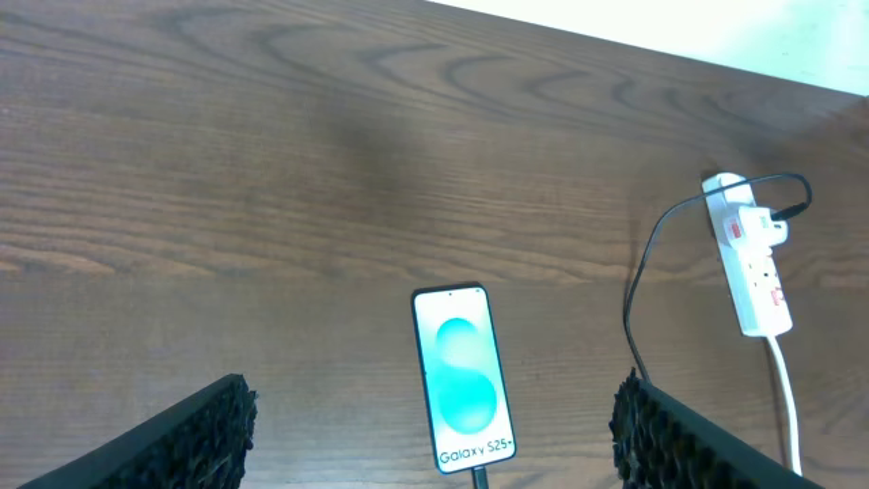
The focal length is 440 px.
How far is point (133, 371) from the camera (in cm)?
33.2
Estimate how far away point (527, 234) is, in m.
0.476
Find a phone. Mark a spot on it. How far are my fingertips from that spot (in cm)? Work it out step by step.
Where the fingertips would meet: at (433, 401), depth ≈ 9.5 cm
Phone: at (456, 344), depth ≈ 40.7 cm
Ahead = object depth - fingertip depth = 40.7 - 9.5 = 31.2 cm
Right of the fingertips ≈ 1.8 cm
Down from the fingertips ≈ 5.8 cm
Straight-line distance = √(ahead² + right² + down²) = √(31.2² + 1.8² + 5.8²) = 31.8 cm
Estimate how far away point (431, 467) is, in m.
0.375
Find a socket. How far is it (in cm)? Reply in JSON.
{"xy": [750, 264], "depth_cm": 52.9}
